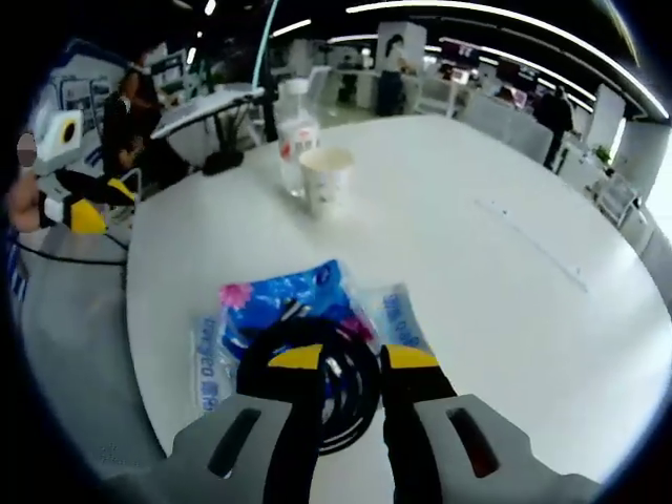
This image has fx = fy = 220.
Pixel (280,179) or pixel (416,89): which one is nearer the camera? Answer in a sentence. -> Depth-wise, of pixel (280,179) and pixel (416,89), the nearer is pixel (280,179).
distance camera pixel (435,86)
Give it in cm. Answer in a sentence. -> Pixel (435,86) appears at a camera distance of 201.9 cm.
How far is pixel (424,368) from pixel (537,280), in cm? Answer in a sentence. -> The straight-line distance between pixel (424,368) and pixel (537,280) is 27.9 cm.
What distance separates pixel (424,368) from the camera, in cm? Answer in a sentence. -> In camera coordinates, pixel (424,368) has a depth of 7.8 cm.
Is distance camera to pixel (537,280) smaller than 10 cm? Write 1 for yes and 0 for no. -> 0
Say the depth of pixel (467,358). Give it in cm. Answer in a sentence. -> From the lens, pixel (467,358) is about 16.8 cm away.
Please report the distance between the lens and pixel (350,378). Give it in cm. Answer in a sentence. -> The camera depth at pixel (350,378) is 14.7 cm.
